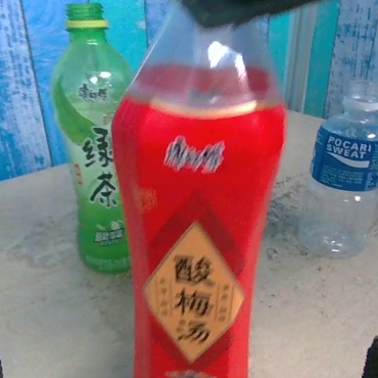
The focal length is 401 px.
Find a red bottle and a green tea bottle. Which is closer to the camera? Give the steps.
Red bottle: pixel (202, 244), depth ~ 14.1 cm
Green tea bottle: pixel (95, 142), depth ~ 30.3 cm
Depths: 14.1 < 30.3
Closer: red bottle
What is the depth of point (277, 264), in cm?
37.8
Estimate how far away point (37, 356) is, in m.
0.286
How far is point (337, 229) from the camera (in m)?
0.372
